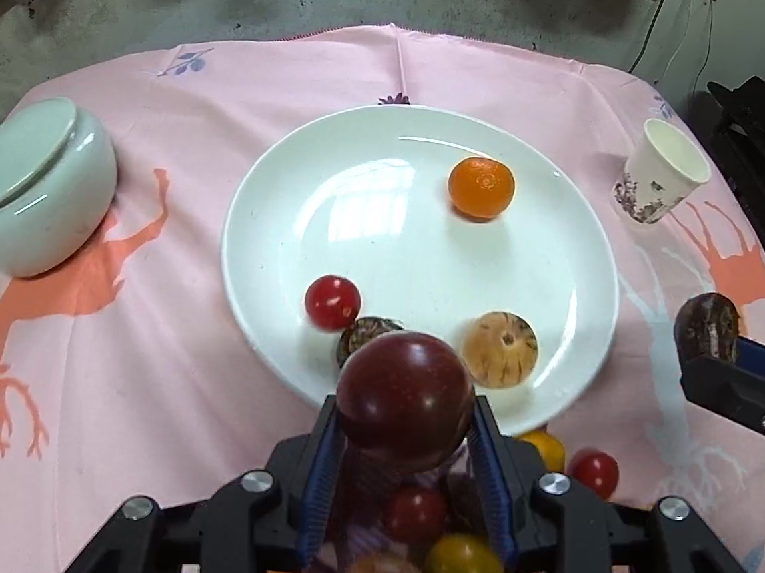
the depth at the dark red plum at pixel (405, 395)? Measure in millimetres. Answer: around 100 mm
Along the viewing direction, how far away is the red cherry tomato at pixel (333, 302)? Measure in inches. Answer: around 8.4 in
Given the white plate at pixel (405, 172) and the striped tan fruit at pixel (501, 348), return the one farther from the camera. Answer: the white plate
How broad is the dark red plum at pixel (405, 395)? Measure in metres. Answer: around 0.037 m
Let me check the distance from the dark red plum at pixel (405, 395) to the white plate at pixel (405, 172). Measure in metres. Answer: around 0.232 m
